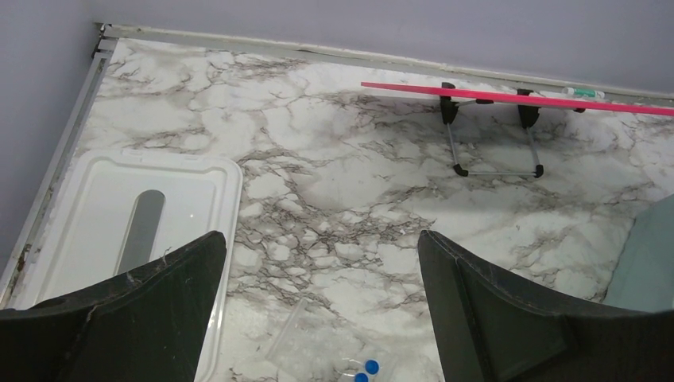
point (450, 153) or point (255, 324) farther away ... point (450, 153)
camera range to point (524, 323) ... 6.8 cm
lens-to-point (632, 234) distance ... 53.7 cm
